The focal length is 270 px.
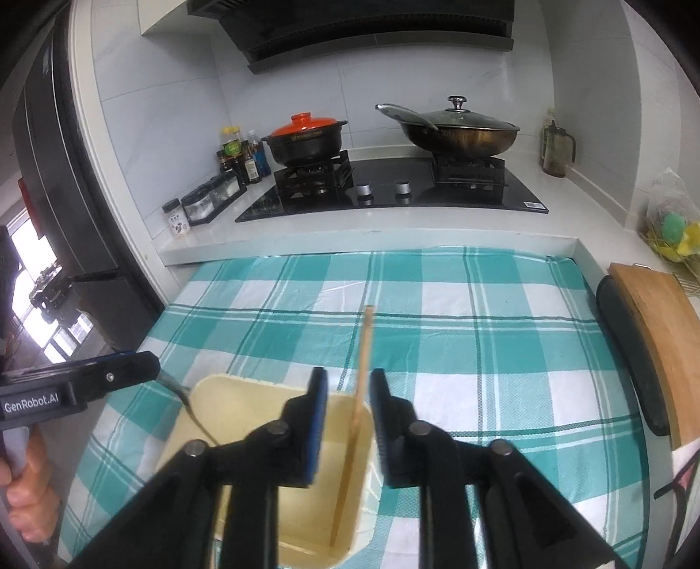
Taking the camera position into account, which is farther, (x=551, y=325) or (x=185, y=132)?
(x=185, y=132)

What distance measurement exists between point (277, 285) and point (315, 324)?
135 mm

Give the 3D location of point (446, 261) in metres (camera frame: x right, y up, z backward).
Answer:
(0.169, 0.042, -0.458)

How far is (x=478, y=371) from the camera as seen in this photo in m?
0.292

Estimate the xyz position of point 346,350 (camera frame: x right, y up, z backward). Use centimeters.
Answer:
(-0.4, -8.7, -35.3)

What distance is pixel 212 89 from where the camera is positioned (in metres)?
0.743

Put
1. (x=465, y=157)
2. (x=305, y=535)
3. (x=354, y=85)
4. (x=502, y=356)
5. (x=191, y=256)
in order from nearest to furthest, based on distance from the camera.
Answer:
(x=305, y=535), (x=502, y=356), (x=465, y=157), (x=191, y=256), (x=354, y=85)

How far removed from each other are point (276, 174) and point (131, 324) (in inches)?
33.46

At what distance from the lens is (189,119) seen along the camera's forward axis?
67.3 cm

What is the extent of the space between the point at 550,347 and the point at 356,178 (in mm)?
628

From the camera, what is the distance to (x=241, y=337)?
402mm

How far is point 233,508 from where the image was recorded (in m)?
0.045

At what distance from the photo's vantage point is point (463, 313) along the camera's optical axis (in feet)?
1.204

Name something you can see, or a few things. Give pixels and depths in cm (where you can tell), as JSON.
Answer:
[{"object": "chopstick", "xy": [364, 346]}, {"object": "lidded wok", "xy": [462, 129], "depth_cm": 47.0}, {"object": "bin", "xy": [246, 409], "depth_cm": 20.7}, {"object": "orange-lidded pot", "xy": [307, 136], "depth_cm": 60.7}, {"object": "black hob", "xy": [395, 192], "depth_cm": 56.9}, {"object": "wooden cutting board", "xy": [661, 333]}]

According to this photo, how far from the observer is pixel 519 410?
0.240 meters

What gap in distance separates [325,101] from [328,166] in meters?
0.366

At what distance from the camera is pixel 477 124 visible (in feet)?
1.549

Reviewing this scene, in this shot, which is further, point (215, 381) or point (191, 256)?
point (191, 256)
